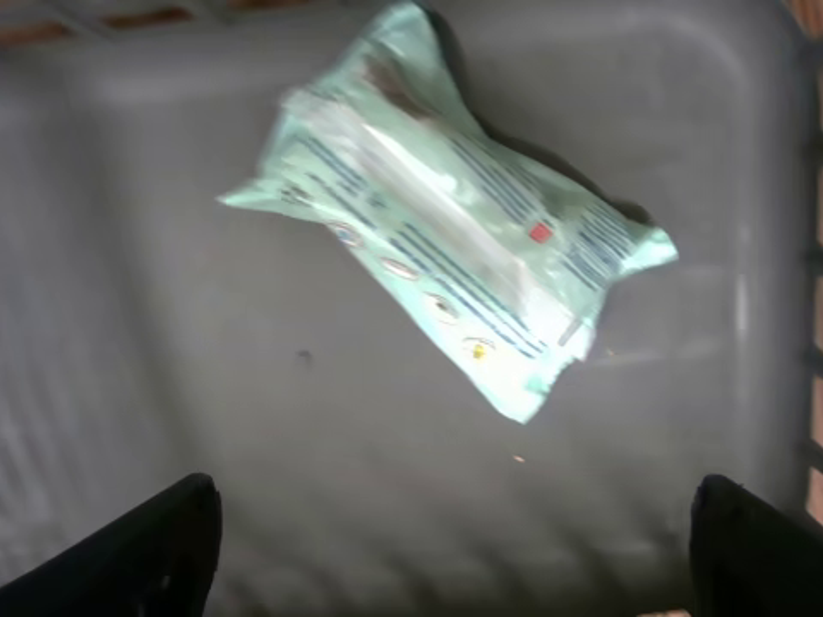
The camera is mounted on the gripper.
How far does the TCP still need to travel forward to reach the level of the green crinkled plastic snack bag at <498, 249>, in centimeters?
8.9
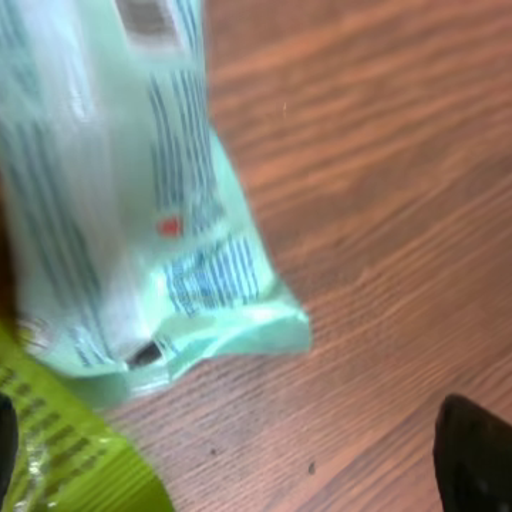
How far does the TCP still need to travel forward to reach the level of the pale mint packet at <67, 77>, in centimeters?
3.2
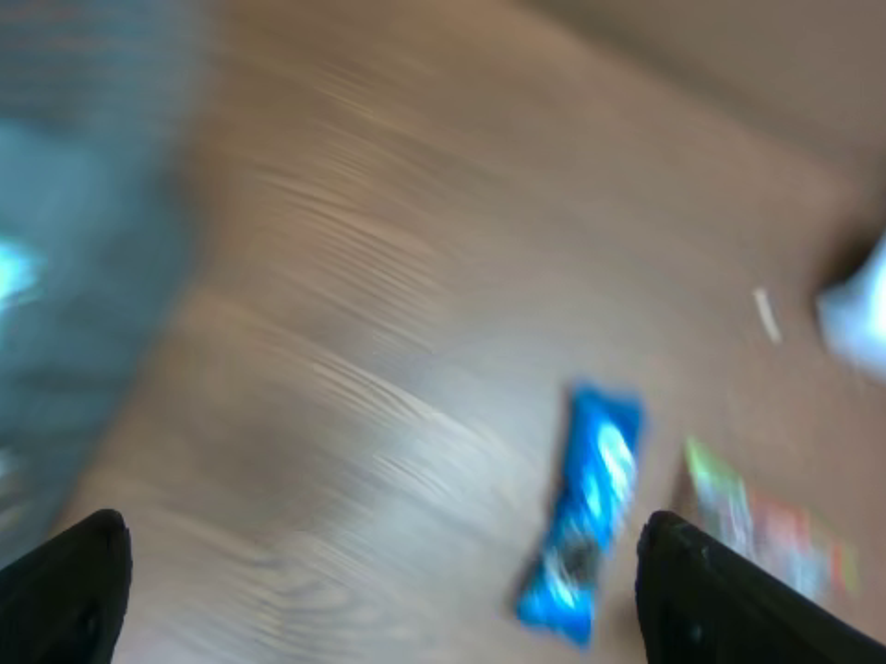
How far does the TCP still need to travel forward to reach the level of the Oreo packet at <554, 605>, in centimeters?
25.1
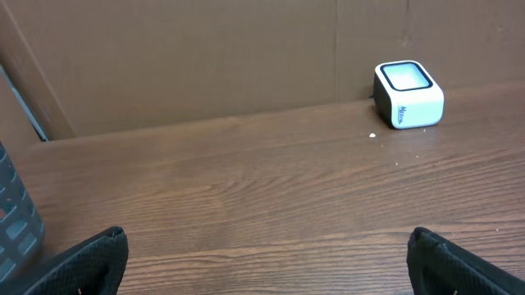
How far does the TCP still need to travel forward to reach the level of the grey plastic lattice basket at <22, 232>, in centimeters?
13.6
